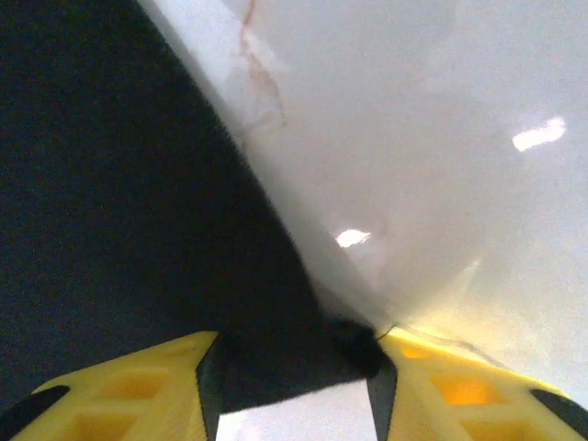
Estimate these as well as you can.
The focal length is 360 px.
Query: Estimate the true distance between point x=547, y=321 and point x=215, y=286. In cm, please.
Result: About 7.4 cm
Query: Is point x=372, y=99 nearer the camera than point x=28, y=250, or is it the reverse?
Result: Point x=372, y=99
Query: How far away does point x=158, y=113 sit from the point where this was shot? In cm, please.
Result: About 6.3 cm
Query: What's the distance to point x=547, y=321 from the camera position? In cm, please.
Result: About 7.9 cm
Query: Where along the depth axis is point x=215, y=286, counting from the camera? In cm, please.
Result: About 8.4 cm
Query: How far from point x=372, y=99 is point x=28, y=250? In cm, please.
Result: About 8.7 cm
